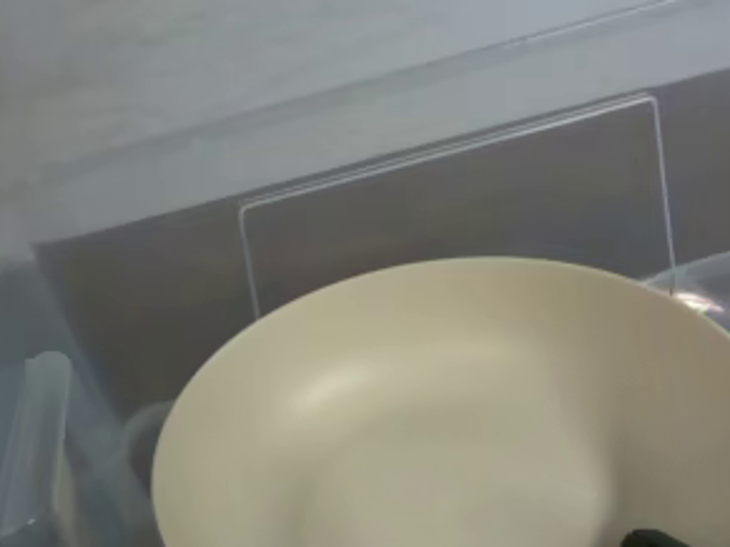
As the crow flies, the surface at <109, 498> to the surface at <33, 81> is 36.3 cm.
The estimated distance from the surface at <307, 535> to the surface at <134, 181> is 16.3 cm.
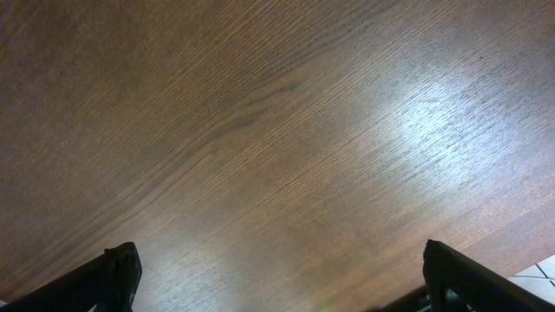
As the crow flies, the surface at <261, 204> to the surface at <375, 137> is 13.3 cm.
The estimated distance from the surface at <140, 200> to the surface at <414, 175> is 28.3 cm.
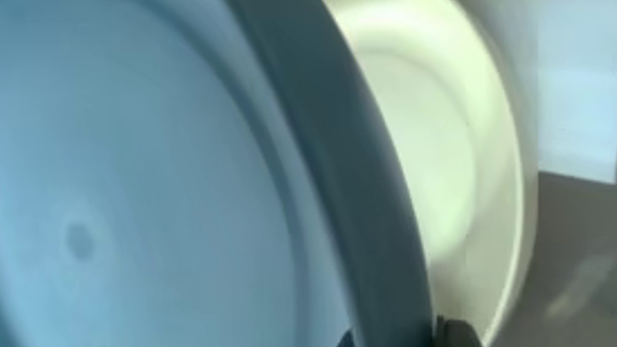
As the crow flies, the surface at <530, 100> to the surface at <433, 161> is 5.0 cm.
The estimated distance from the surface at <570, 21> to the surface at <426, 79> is 6.7 cm.
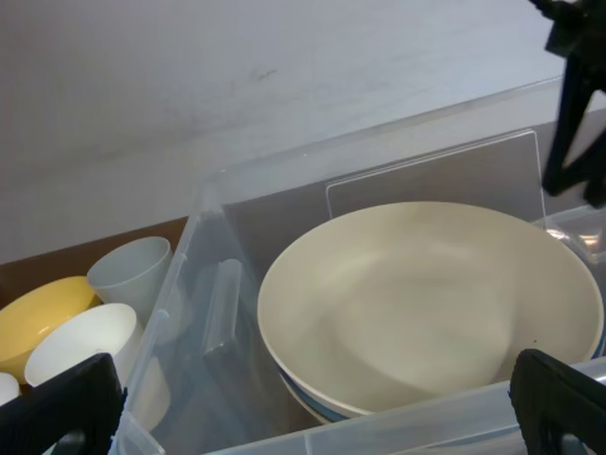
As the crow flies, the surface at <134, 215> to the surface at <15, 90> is 22.4 cm.
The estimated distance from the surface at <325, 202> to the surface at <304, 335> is 12.9 cm.
